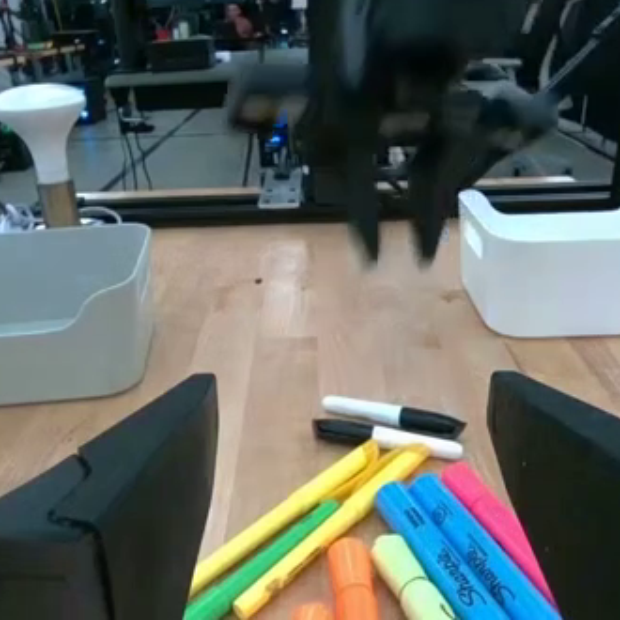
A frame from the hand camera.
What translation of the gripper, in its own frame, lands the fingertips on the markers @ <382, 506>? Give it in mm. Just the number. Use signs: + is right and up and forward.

(33, -144, 144)

